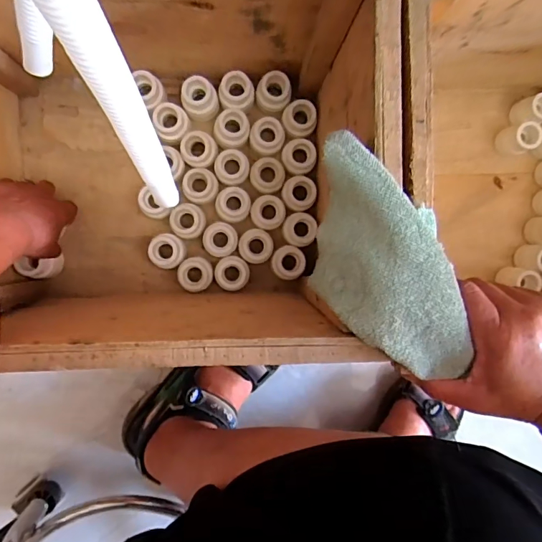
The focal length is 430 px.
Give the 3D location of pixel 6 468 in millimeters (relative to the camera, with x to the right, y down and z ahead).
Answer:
(-358, 267, 584)

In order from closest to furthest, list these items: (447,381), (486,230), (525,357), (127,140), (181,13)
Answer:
(127,140) < (525,357) < (447,381) < (181,13) < (486,230)

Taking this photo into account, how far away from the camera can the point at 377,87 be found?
1.010 feet

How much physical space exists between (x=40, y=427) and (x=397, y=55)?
0.605m

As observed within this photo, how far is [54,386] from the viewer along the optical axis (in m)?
0.569

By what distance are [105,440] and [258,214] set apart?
0.366 meters

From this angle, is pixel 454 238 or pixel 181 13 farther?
pixel 454 238

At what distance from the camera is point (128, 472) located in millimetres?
576

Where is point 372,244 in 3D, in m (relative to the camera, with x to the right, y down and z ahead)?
(0.071, -0.019, 0.301)

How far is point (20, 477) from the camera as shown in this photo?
58.3 cm

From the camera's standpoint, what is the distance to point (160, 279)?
1.837ft

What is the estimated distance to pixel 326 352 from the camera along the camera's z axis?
0.318m

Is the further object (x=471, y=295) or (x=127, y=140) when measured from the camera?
(x=471, y=295)

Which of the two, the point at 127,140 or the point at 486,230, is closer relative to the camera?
the point at 127,140

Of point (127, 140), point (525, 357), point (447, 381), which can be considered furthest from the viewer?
point (447, 381)

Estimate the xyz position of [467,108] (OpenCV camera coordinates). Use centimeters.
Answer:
(26.7, -22.1, 58.7)

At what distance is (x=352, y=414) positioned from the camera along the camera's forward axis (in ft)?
1.932

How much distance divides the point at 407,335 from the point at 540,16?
32.5 centimetres

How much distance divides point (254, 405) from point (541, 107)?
21.64 inches

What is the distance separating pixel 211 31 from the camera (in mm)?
427

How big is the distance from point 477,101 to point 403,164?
360 mm

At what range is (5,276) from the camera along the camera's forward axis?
0.497 meters

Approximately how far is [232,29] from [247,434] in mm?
377
